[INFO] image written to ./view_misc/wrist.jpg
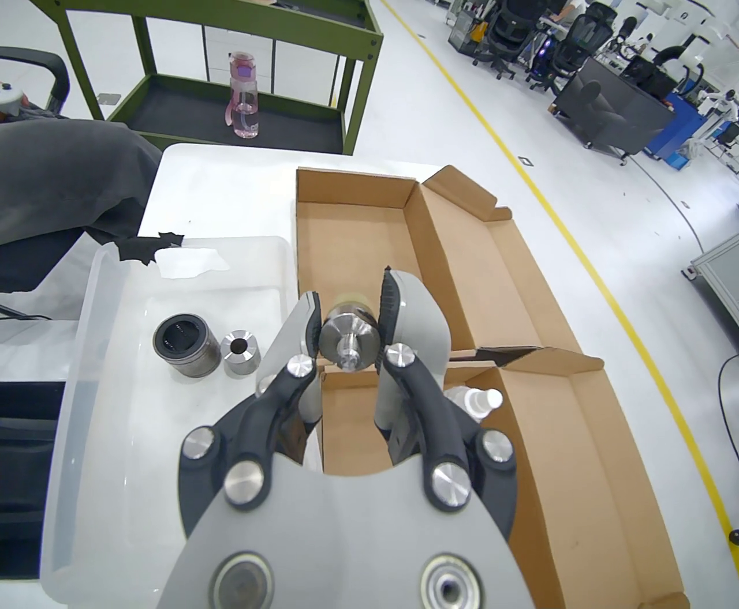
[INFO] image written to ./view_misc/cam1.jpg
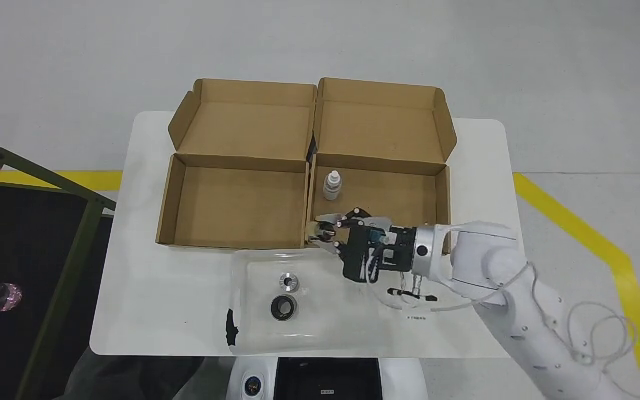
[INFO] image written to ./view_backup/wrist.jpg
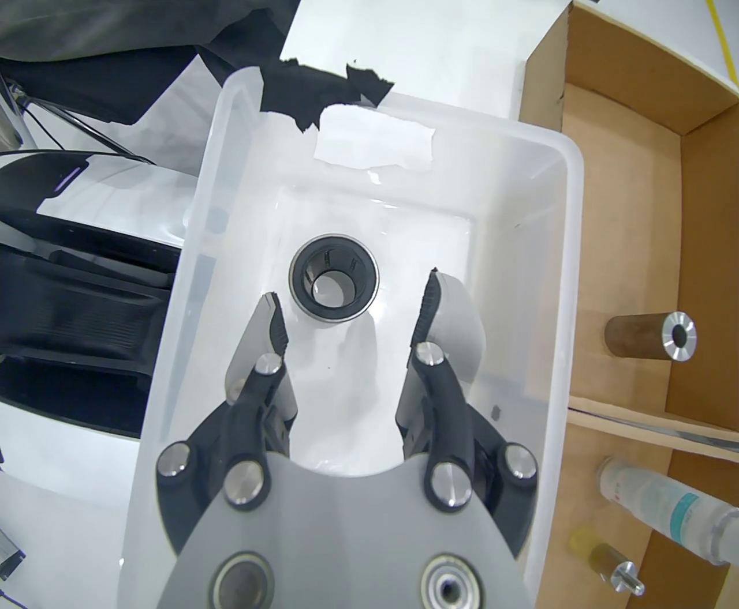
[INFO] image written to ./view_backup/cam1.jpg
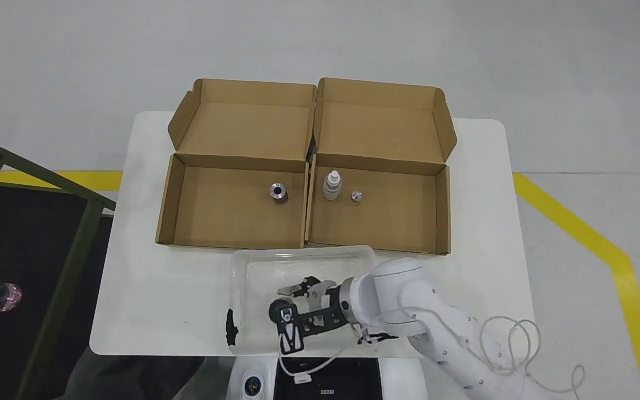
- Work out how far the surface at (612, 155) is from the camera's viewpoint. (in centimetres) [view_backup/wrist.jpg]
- ~25.9 centimetres.
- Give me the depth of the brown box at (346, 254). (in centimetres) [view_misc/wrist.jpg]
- ~45.5 centimetres.
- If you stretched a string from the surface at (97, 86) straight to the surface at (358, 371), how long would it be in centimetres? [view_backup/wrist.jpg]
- ~51.1 centimetres.
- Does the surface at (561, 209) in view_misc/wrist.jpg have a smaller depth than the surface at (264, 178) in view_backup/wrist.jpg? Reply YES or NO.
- NO.
